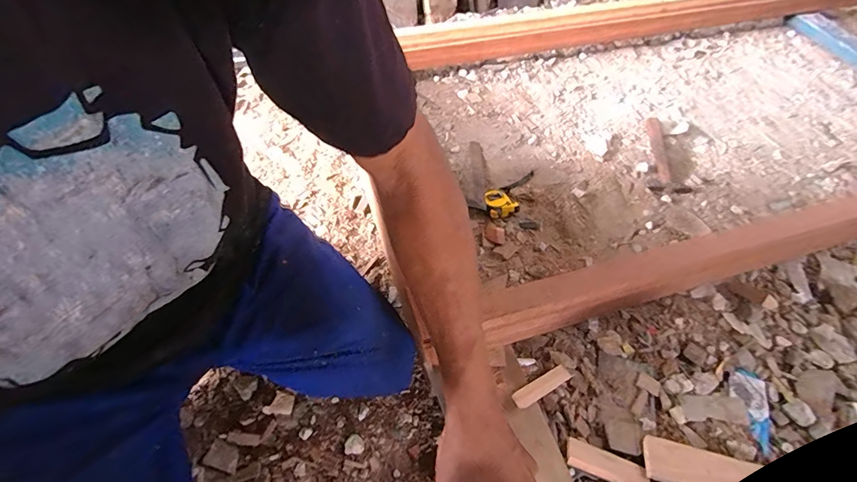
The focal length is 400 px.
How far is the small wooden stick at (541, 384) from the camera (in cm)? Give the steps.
Edges: (515, 404), (568, 371)
Actual span ≈ 9.5 cm
Span in the image = √((568 − 515)² + (404 − 371)²) = 62 px
Distance = focal length × actual span / span in the image = 400 × 9.5 / 62 = 61.3 cm
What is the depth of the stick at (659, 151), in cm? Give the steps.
Edges: (651, 117), (666, 184)
Actual span ≈ 17.9 cm
Span in the image = √((666 − 651)² + (184 − 117)²) = 69 px
Distance = focal length × actual span / span in the image = 400 × 17.9 / 69 = 103.8 cm
